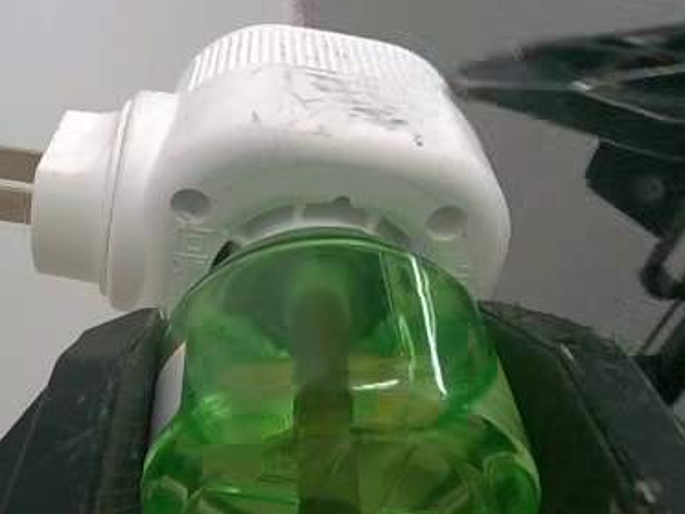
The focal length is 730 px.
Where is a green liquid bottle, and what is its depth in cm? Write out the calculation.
Pixel: (341, 470)
Edge pixels: (157, 400), (531, 459)
Span in pixels = √((531 − 157)² + (459 − 400)²) = 379 px
Physical span ≈ 3.8 cm
Depth = focal length × physical span ÷ span in pixels = 730 × 3.8 ÷ 379 = 7.3 cm
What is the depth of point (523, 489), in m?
0.071
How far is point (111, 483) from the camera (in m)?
0.064
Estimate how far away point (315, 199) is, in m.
0.094
